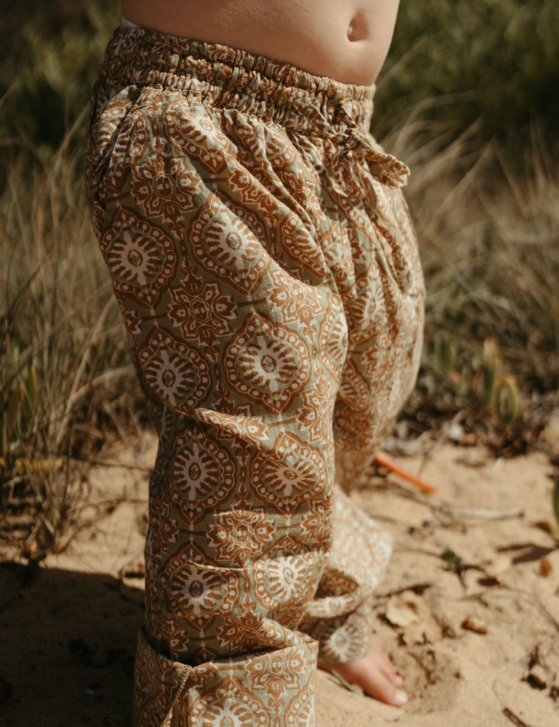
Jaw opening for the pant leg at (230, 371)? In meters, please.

0.117

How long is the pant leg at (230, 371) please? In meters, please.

0.399

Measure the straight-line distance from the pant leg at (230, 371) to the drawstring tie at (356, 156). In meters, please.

0.158

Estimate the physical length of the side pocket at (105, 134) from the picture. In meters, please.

0.085

